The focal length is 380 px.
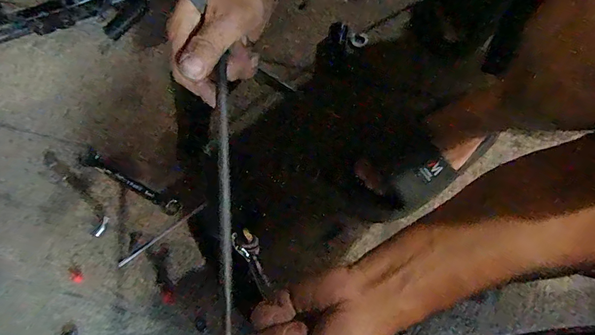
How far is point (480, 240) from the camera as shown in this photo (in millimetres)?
269

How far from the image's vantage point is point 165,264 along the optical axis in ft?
1.718

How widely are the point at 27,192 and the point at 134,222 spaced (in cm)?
15.8

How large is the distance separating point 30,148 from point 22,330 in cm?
25.0

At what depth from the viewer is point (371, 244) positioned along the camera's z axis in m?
0.531

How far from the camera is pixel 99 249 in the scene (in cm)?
52.8

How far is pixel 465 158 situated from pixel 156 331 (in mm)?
471

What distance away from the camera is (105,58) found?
600 millimetres

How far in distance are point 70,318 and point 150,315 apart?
4.06 inches

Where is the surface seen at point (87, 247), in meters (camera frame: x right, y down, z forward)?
(-0.288, 0.109, 0.528)

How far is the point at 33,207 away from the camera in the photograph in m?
0.539

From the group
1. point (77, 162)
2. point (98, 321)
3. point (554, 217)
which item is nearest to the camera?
point (554, 217)

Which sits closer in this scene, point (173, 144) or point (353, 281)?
point (353, 281)

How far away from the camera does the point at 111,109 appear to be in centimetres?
58.8

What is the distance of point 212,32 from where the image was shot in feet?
0.916

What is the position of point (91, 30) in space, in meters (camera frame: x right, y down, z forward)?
(-0.318, -0.212, 0.596)

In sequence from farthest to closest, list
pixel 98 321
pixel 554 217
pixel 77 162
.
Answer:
pixel 77 162 → pixel 98 321 → pixel 554 217

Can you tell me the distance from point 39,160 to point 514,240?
601mm

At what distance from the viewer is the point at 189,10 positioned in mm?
289

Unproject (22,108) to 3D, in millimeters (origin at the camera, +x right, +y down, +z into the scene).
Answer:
(-414, -89, 580)

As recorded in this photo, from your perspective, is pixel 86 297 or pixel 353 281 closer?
pixel 353 281

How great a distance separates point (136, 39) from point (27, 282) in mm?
381

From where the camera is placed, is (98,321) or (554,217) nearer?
(554,217)
